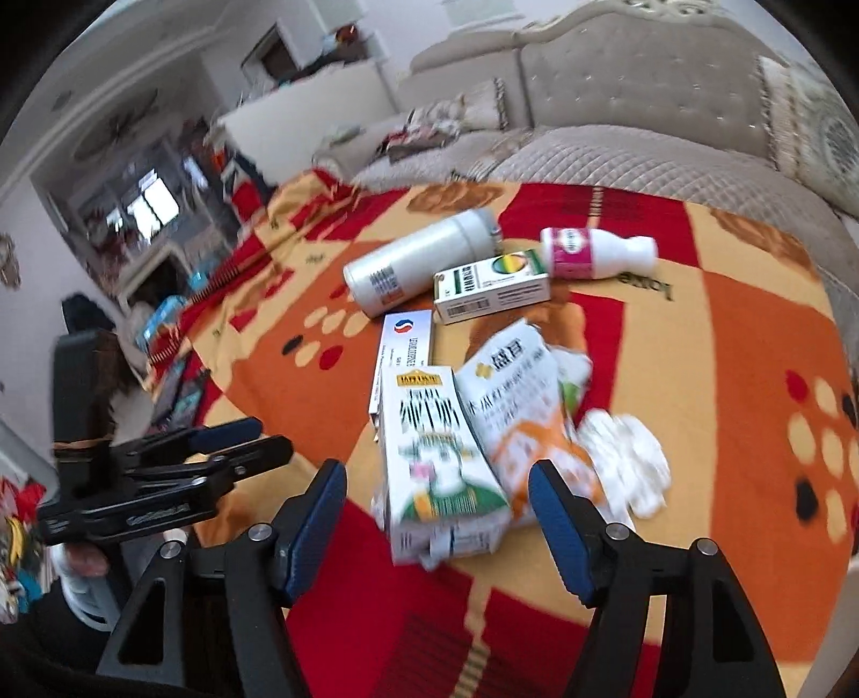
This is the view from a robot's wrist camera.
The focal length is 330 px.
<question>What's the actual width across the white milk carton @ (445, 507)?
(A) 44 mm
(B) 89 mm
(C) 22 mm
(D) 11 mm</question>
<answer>(A)</answer>
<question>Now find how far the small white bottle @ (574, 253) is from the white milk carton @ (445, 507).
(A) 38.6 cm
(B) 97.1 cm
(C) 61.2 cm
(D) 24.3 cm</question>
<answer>(D)</answer>
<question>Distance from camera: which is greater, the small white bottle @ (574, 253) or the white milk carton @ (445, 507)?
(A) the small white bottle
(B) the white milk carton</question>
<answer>(A)</answer>
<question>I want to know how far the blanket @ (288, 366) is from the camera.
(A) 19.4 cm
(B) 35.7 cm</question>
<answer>(B)</answer>
